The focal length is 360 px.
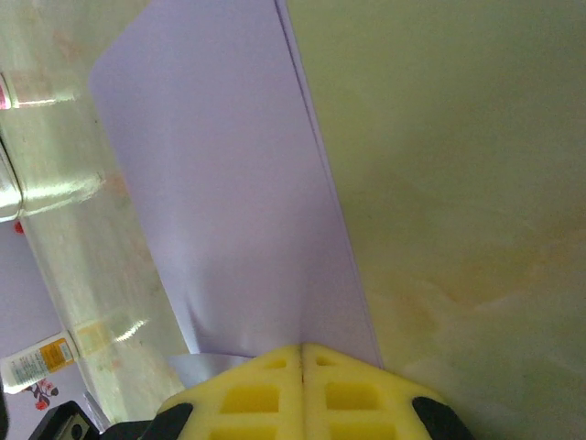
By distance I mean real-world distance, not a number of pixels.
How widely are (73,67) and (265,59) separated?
0.424 ft

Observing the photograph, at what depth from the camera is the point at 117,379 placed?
1.083ft

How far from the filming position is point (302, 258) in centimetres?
8.4

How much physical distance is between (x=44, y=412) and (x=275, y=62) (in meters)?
0.77

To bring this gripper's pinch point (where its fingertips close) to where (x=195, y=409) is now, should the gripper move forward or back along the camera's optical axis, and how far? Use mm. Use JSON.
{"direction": "back", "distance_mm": 31}

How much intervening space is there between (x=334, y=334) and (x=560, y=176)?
0.187 ft

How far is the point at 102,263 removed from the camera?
9.07 inches

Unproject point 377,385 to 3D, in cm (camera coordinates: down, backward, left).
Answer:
(3.2, -6.9, -1.6)

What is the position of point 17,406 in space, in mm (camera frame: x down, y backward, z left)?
(304, -580, 455)

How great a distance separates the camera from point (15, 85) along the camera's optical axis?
256 millimetres

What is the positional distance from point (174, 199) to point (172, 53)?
0.156ft

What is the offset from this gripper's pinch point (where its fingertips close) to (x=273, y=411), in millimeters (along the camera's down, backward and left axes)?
(2, 21, 6)

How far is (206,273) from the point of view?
123 mm

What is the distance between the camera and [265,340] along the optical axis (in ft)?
0.35

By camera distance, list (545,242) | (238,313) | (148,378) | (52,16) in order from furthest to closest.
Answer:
(148,378), (52,16), (238,313), (545,242)

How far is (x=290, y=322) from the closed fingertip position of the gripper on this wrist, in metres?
0.01

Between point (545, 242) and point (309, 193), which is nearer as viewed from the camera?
point (545, 242)

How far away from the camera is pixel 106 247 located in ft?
0.69

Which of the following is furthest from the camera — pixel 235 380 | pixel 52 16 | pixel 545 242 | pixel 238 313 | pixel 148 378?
pixel 148 378

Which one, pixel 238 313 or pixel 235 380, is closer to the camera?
pixel 235 380

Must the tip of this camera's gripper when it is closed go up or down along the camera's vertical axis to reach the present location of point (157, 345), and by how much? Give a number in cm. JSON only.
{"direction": "down", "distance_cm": 3.2}

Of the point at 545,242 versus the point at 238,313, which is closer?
the point at 545,242

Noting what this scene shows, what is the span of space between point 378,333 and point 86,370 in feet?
1.86

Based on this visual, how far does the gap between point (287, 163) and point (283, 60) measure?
2.1 centimetres

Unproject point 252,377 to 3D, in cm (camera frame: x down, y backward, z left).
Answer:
(3.2, -7.3, 0.9)

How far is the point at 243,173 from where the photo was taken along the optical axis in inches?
3.58

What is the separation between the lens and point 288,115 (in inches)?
2.89
